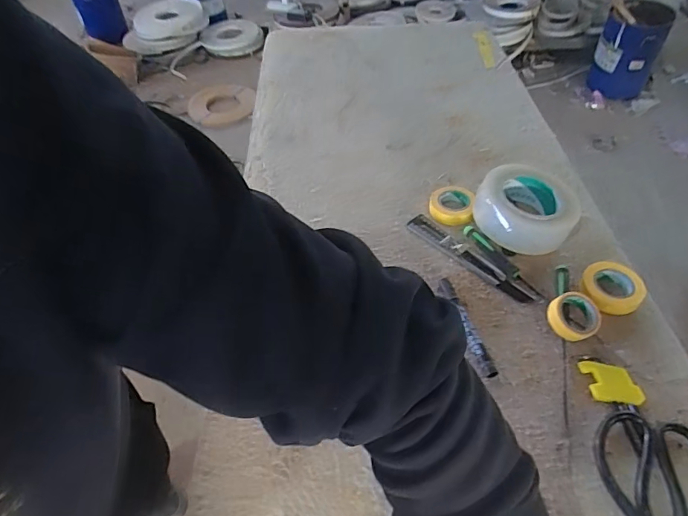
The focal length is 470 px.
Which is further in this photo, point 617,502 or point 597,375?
point 597,375

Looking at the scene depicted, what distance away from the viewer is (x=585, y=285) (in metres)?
0.550

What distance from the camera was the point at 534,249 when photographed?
593 millimetres

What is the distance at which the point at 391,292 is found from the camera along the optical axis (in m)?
0.255

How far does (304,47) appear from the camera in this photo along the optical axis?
105.0cm

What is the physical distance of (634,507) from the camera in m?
0.397

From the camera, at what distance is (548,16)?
2.330 m

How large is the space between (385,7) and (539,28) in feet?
2.653

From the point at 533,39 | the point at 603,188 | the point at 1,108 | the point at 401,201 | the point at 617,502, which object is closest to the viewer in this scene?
the point at 1,108

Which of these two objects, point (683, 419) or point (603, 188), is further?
point (603, 188)

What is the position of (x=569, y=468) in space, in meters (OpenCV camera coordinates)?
(0.204, 0.190, 0.423)

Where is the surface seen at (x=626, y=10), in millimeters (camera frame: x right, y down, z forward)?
(1264, -1106, 2095)

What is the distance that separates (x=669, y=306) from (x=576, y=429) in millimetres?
1794

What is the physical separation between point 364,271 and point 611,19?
250.1 centimetres

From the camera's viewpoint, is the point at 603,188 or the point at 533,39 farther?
the point at 533,39

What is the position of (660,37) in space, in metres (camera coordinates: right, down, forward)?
(1.386, -0.965, 2.049)

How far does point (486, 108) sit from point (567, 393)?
22.29 inches

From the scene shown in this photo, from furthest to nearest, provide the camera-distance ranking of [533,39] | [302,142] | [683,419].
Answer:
[533,39], [302,142], [683,419]

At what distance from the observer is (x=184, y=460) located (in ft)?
4.353

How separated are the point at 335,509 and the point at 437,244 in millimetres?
343

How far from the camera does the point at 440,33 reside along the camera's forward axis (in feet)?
3.401

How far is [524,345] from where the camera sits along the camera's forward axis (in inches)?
20.20

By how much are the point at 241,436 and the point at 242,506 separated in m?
0.064
